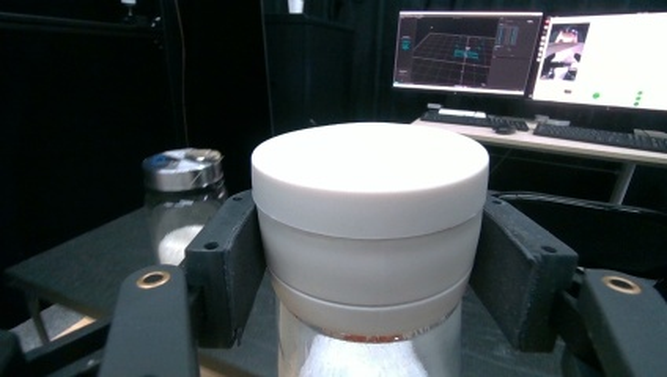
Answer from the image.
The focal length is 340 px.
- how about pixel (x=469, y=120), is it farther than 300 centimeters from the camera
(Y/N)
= N
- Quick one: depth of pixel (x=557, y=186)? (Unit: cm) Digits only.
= 174.9
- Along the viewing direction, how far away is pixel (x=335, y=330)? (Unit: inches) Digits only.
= 3.0
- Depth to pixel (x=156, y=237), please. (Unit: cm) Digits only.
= 25.5
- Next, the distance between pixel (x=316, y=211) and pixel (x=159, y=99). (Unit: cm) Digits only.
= 156.1
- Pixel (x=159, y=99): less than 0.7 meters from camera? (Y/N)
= N
